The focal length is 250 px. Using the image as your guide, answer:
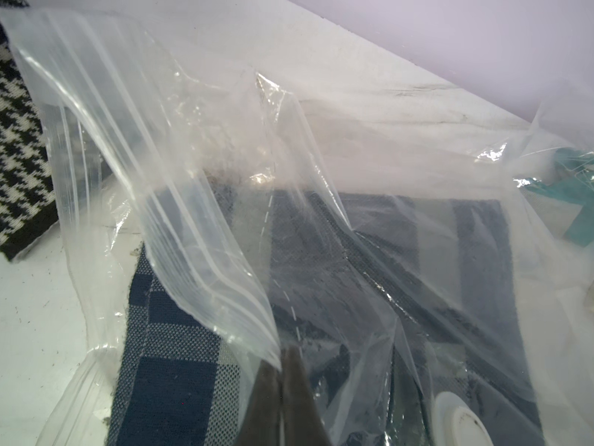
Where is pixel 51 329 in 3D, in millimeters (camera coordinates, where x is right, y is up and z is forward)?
(-258, -104, 243)

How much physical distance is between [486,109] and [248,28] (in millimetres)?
403

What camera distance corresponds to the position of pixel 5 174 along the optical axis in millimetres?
262

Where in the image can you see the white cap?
(459, 423)

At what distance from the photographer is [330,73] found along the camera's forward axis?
39.7 cm

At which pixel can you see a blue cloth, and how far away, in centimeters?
(173,367), 17.6 centimeters

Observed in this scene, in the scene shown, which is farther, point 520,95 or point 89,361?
point 520,95

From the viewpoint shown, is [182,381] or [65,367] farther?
[65,367]

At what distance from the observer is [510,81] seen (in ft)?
1.371

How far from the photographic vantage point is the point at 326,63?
1.317ft

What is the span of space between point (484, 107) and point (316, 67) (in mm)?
278

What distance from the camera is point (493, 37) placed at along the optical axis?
0.381 metres

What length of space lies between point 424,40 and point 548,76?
18.2 cm

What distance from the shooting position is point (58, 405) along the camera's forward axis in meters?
0.227

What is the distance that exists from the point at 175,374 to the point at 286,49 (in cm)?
42.7

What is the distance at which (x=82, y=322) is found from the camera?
249 millimetres

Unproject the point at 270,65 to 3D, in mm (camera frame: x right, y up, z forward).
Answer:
(-42, 226, 382)

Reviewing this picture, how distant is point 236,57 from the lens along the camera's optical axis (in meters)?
0.376

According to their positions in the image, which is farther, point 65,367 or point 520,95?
point 520,95
